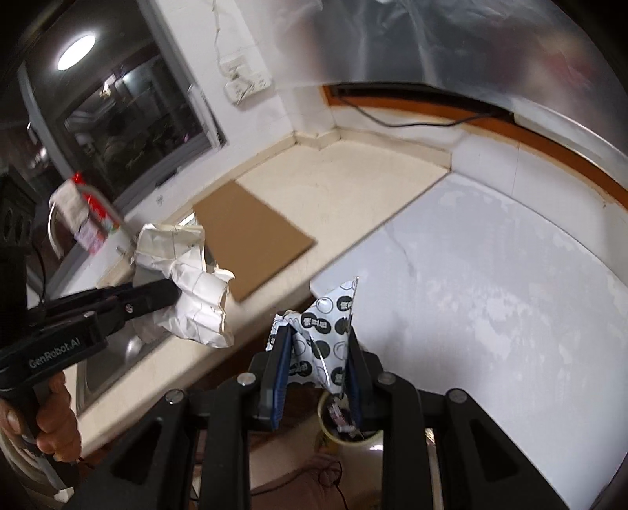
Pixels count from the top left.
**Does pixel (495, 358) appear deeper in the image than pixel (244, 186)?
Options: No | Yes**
No

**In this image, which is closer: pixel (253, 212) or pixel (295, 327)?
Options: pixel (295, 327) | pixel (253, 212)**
pixel (295, 327)

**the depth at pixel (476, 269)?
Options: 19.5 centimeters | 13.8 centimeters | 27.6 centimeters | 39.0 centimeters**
27.6 centimeters

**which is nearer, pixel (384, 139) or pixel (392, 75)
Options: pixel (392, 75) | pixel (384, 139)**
pixel (392, 75)

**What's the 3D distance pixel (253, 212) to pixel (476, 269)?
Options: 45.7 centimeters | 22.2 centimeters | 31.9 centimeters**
45.7 centimeters

